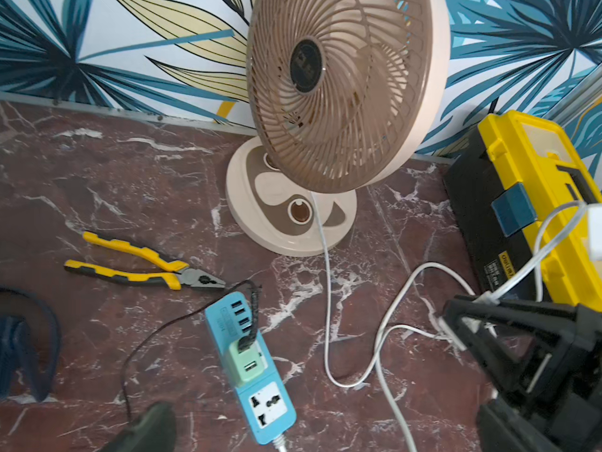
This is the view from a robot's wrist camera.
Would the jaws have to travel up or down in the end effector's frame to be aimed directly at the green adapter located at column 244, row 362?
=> Move the gripper down.
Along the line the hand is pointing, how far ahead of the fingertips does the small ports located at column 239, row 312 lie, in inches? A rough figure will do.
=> Roughly 10 in ahead of the tips.
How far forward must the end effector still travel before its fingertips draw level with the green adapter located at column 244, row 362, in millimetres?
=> Close to 170 mm.
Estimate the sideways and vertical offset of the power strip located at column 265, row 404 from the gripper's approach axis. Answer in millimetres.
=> The gripper should go 66 mm left and 231 mm down.
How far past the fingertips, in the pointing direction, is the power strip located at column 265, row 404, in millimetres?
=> Roughly 172 mm.
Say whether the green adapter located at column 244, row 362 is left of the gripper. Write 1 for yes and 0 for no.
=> 1
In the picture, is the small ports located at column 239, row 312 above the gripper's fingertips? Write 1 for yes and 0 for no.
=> 1.
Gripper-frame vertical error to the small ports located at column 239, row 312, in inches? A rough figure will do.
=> Move the gripper 7 in down.
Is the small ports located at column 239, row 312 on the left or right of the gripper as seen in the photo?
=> I'm going with left.
